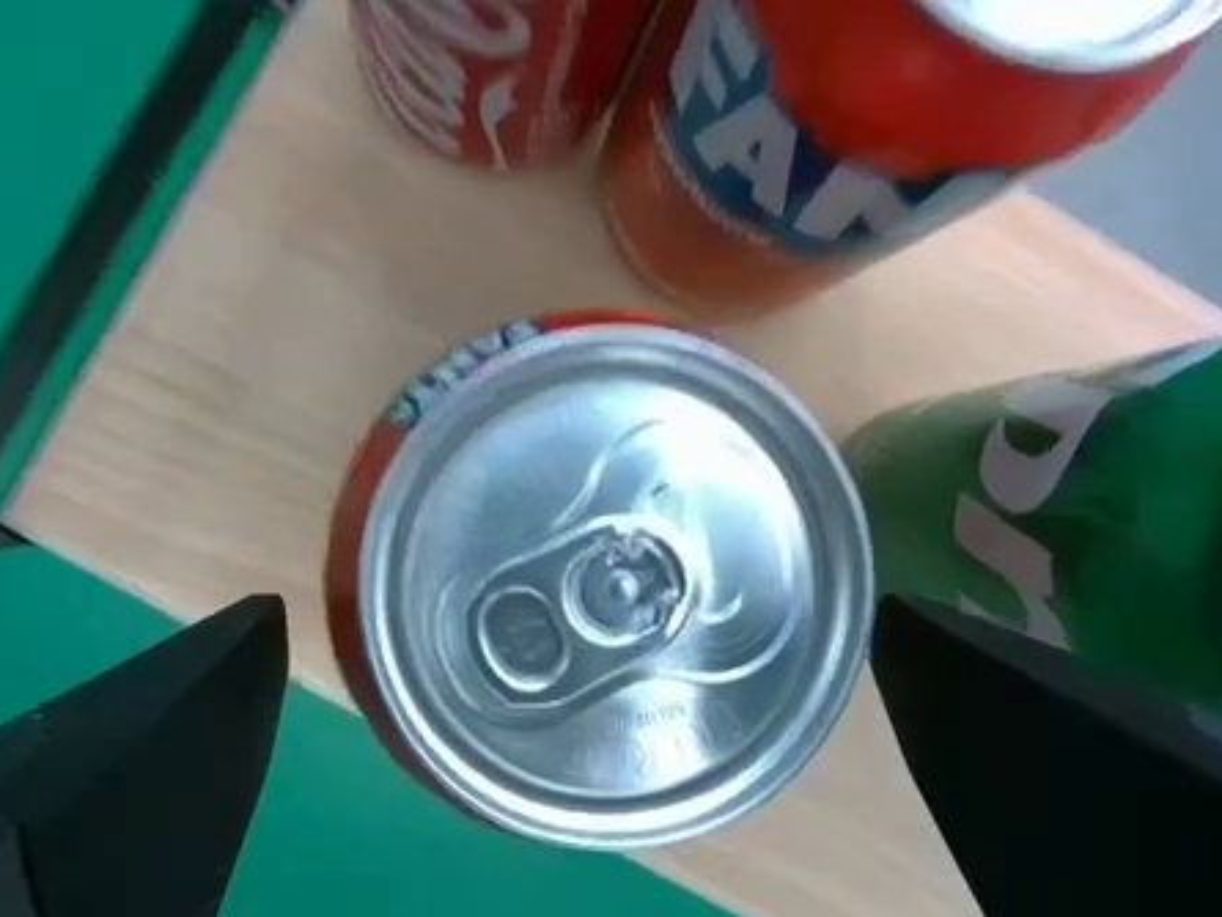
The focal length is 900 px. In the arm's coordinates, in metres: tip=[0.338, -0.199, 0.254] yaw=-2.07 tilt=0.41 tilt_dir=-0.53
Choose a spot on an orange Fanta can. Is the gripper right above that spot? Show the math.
Orange Fanta can: at (605, 605)
Where the gripper would land: (603, 639)
Error right in the image ≈ -0.002 m
Error up in the image ≈ 0.005 m
Image right, in the arm's axes = (cos(yaw), sin(yaw)) = (cos(-2.07), sin(-2.07)) = (-0.479, -0.878)
Image up, in the arm's axes = (-sin(yaw), cos(yaw)) = (0.878, -0.479)
Move = error right · image right + error up · image up = -0.002 · (-0.479, -0.878) + 0.005 · (0.878, -0.479) = (0.005, -0.001) m
Target = tip + move = (0.338, -0.199) + (0.005, -0.001) = (0.343, -0.200) m
Distance to move = √(0.005² + (-0.001)²) = 0.005 m
Lined up (within 0.02 m)? 0.005 < 0.02, so yes
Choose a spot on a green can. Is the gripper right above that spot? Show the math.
Green can: at (1140, 553)
Where the gripper would land: (603, 639)
Error right in the image ≈ 0.067 m
Error up in the image ≈ 0.010 m
Image right, in the arm's axes = (cos(yaw), sin(yaw)) = (cos(-2.07), sin(-2.07)) = (-0.479, -0.878)
Image up, in the arm's axes = (-sin(yaw), cos(yaw)) = (0.878, -0.479)
Move = error right · image right + error up · image up = 0.067 · (-0.479, -0.878) + 0.010 · (0.878, -0.479) = (-0.023, -0.064) m
Target = tip + move = (0.338, -0.199) + (-0.023, -0.064) = (0.315, -0.263) m
Distance to move = √((-0.023)² + (-0.064)²) = 0.068 m
Lined up (within 0.02 m)? 0.068 ≥ 0.02, so no
